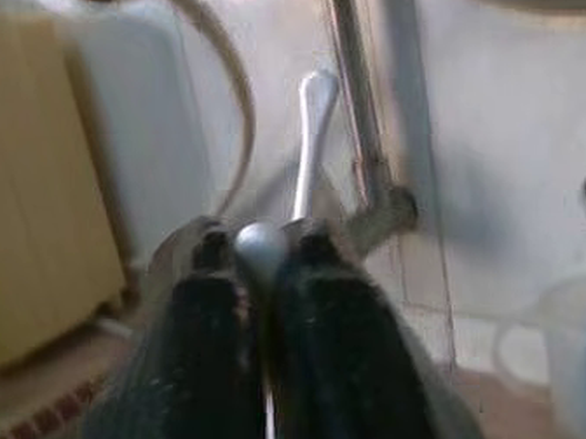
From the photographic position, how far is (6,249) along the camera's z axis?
529 mm

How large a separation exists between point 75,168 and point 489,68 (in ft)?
1.16

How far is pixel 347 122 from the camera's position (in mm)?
427

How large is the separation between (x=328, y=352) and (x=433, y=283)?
40.7cm

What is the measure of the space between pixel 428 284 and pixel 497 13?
17.6cm

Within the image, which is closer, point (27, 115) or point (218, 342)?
point (218, 342)

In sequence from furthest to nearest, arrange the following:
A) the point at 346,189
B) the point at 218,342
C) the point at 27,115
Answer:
the point at 27,115, the point at 346,189, the point at 218,342

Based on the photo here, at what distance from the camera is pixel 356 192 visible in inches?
16.78

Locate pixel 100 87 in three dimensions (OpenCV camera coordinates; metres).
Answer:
(-0.170, -0.116, 0.600)

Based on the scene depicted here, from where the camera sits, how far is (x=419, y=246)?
0.46 meters

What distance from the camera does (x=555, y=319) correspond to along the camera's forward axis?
0.36 meters

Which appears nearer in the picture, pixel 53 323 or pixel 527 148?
pixel 527 148

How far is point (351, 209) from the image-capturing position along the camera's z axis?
47.6 cm

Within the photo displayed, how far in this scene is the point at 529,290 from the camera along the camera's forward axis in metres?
0.43

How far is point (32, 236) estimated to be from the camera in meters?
0.55

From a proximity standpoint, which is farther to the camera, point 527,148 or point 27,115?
point 27,115

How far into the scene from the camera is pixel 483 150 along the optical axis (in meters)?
0.41

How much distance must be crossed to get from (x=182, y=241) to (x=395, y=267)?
0.40 m

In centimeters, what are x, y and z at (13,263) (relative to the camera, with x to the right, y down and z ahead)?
(-22.2, 3.5, 53.5)

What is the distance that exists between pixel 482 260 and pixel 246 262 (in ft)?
1.21

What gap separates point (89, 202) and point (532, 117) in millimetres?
373

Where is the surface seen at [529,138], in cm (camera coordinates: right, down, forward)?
(12.5, -4.4, 39.3)

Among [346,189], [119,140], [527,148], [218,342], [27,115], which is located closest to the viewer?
[218,342]
